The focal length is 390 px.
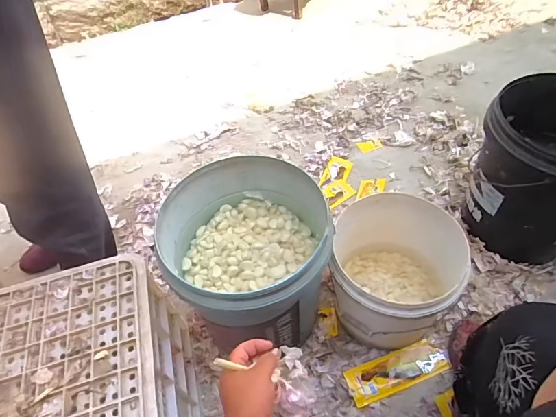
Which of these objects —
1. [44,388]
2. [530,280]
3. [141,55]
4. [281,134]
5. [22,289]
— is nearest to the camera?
[44,388]

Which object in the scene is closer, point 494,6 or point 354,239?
point 354,239

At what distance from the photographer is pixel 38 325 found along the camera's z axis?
631 mm

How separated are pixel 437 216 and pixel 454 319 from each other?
0.267m

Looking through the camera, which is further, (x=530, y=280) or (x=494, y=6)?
(x=494, y=6)

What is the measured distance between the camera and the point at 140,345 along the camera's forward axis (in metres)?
0.594

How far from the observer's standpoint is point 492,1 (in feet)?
6.805

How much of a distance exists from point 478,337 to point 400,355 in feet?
1.096

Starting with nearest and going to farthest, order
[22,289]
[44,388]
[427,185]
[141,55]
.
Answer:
1. [44,388]
2. [22,289]
3. [427,185]
4. [141,55]

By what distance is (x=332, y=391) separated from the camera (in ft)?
2.606

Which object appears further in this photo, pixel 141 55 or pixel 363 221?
pixel 141 55

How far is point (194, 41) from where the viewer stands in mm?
1979

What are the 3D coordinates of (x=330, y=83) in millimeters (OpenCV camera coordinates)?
(213, -502, 1540)

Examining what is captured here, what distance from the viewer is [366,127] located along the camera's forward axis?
135.3 cm

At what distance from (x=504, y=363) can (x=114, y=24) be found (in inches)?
109.49

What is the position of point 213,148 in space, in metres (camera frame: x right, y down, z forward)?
(-0.221, -0.207, 1.334)

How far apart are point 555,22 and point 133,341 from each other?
103.45 inches

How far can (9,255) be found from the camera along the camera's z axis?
1.105 m

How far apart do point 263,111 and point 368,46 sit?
71.6 cm

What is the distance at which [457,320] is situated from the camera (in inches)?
34.11

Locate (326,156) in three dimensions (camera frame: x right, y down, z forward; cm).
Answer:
(15.9, -16.8, 124.5)

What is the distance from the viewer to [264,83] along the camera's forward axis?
1.607 metres

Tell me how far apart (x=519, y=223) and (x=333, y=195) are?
0.490 m
